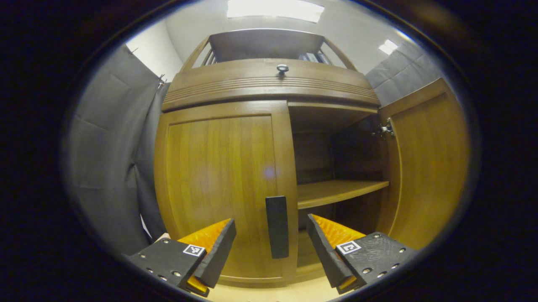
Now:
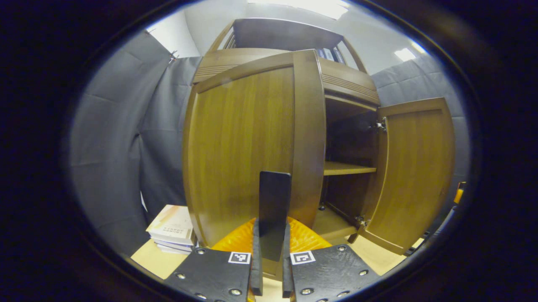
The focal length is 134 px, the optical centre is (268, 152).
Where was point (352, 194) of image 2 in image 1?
[364, 213]
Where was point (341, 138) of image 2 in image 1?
[343, 151]
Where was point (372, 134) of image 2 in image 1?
[378, 142]
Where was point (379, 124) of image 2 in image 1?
[384, 128]
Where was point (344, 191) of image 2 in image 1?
[355, 210]
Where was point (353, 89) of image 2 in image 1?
[347, 91]
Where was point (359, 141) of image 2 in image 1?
[365, 151]
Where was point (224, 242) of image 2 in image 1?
on the gripper
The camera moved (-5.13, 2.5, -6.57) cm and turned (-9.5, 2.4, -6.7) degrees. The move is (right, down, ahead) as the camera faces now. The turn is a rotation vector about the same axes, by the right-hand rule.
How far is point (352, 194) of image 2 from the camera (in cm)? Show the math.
In image 1: (364, 213)
Lens distortion: too large to triangulate
Estimated depth ≈ 46.8 cm
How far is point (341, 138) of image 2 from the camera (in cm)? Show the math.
In image 1: (343, 151)
Lens distortion: too large to triangulate
Estimated depth ≈ 58.0 cm
